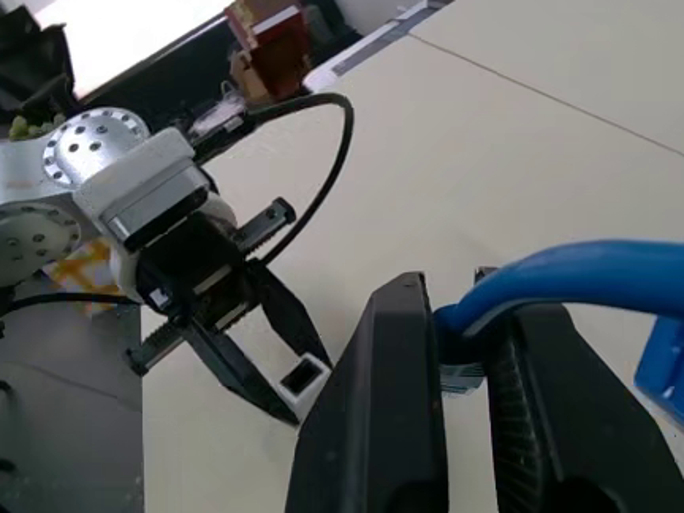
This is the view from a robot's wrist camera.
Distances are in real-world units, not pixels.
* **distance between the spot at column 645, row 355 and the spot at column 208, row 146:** 19 cm.
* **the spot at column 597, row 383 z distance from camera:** 7 cm.
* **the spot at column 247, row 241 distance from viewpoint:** 29 cm.
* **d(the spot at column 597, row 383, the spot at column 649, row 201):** 33 cm.
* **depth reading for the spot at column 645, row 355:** 22 cm.
